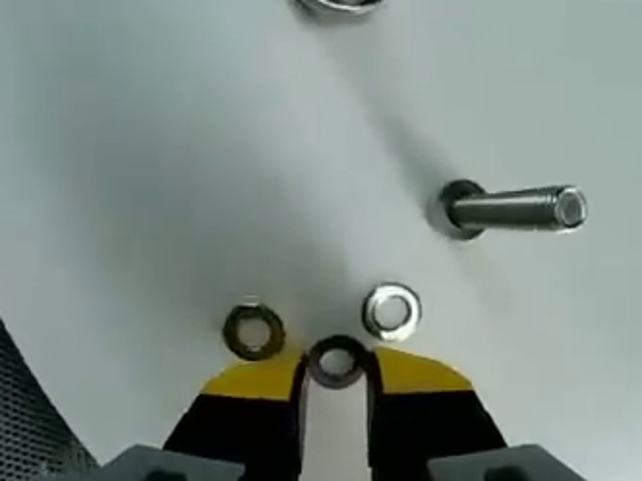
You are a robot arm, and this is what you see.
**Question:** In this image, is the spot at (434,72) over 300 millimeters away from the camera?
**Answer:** no

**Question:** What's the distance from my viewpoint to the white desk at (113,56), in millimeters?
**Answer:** About 119 millimeters from the camera.

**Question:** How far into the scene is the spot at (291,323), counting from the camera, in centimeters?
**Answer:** It's 13.0 centimeters away.

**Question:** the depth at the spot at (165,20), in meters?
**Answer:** Maybe 0.120 meters.

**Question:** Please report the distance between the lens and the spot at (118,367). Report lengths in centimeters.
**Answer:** 12.7 centimeters, roughly.

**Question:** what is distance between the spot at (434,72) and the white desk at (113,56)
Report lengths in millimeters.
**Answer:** I get 113 millimeters.

